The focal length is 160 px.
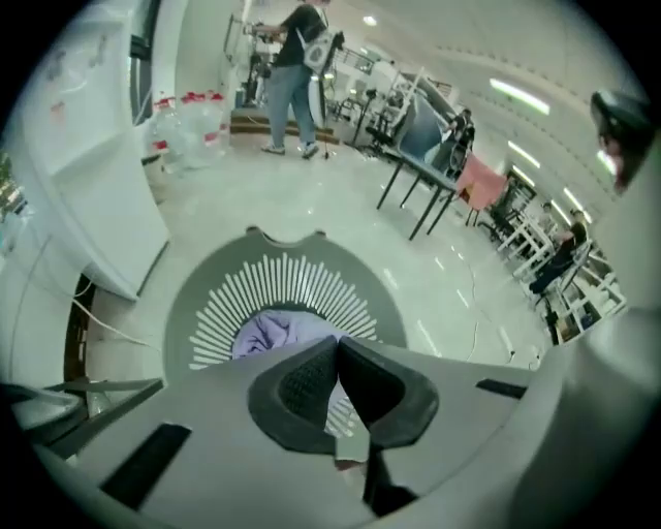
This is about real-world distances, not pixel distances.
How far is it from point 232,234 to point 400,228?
3.334ft

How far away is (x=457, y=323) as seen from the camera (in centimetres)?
66.0

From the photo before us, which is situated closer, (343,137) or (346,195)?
(346,195)

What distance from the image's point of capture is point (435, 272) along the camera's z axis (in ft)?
2.84

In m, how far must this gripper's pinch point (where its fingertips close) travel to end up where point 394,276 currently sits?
0.69

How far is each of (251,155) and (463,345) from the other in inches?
80.24

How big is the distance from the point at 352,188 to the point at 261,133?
177.8 centimetres

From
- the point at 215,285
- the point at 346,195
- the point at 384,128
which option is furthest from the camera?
the point at 384,128

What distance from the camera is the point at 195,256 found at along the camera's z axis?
47.9 cm

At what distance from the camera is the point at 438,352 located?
536 mm

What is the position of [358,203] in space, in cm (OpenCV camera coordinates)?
(18.0, -43.9, 109.6)

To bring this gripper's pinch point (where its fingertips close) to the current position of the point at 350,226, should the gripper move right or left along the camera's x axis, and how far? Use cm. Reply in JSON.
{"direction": "right", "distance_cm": 8.6}

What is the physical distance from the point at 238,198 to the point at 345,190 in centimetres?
77.3

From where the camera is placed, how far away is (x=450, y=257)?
3.432 feet

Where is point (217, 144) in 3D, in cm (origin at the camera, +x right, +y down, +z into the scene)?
(-85.0, -86.5, 81.2)

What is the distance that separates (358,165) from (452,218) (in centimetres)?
138.8

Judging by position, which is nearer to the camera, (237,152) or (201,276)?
(201,276)

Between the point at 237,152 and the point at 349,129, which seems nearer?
the point at 237,152

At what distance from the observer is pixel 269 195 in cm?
83.7

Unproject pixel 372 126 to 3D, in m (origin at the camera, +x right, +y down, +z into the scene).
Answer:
(0.756, -2.715, 2.480)

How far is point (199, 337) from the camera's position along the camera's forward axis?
19.4cm

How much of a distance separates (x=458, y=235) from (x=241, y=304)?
1.92 metres

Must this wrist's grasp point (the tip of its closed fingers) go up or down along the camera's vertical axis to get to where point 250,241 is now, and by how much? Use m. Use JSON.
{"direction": "up", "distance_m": 0.090}

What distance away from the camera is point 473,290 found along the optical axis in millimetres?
884

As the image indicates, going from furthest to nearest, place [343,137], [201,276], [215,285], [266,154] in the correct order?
[343,137], [266,154], [215,285], [201,276]

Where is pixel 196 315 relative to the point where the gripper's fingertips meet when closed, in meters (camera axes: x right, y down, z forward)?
(-0.225, 0.030, 0.083)

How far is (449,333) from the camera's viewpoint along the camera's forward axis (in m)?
0.61
